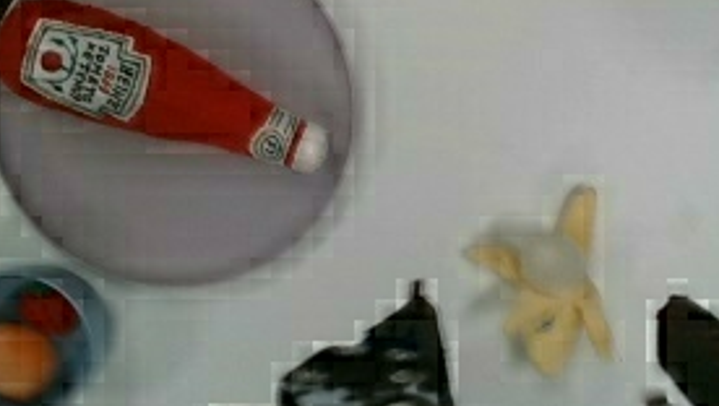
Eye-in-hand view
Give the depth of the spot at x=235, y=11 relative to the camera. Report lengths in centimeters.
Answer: That's 57.9 centimeters.
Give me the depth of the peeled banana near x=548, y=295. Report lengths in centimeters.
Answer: I'd say 56.9 centimeters.
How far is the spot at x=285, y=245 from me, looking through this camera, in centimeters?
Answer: 57.6 centimeters, roughly.
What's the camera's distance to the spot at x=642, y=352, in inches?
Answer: Depth: 22.3 inches.
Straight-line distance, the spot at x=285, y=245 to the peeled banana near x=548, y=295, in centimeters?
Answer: Roughly 19.1 centimeters in a straight line.
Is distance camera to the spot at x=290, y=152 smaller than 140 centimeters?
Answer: yep
